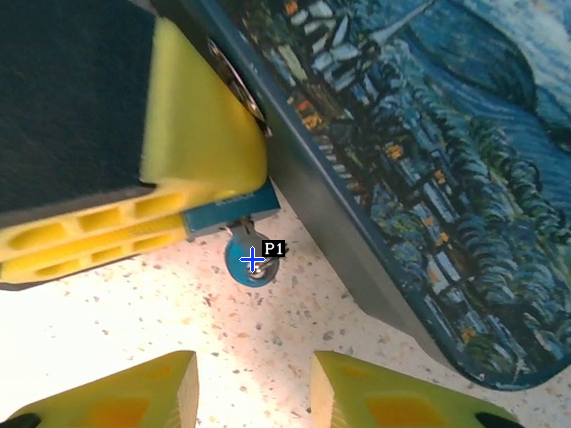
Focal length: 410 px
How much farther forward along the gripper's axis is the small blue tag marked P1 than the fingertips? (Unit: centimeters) 2.0cm
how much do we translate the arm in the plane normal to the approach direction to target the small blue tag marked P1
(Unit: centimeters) Left by 0.0cm, up by 1.8cm
